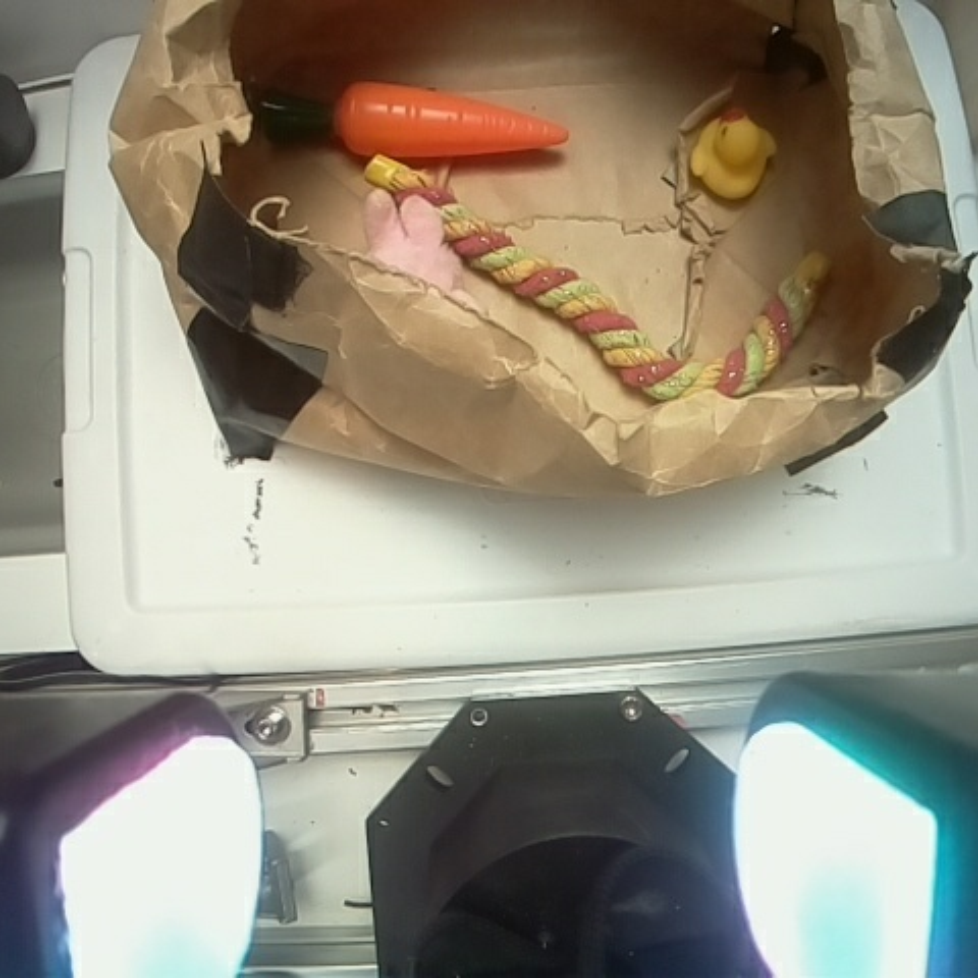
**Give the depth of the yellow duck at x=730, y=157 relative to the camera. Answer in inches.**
around 10.7 inches

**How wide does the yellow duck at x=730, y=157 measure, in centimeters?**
around 3.3 centimeters

